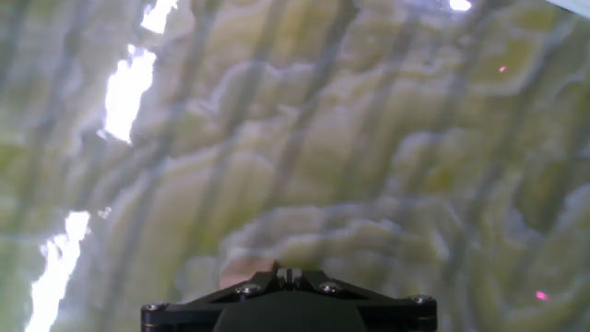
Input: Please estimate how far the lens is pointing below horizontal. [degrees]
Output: 82
